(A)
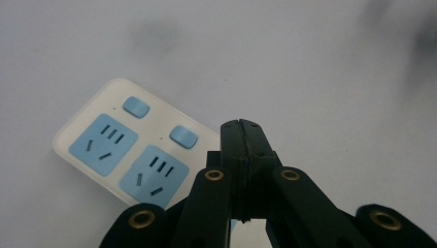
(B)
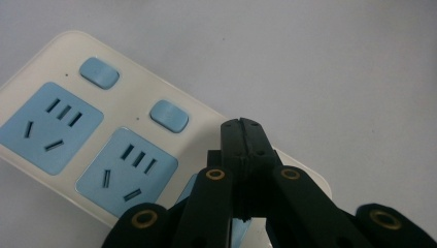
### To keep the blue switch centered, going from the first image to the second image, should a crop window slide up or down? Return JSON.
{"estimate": "up"}

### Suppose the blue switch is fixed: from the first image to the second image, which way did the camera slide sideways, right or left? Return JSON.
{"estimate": "right"}

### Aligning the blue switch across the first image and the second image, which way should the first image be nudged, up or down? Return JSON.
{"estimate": "up"}

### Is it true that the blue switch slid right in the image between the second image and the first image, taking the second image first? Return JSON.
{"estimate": "yes"}

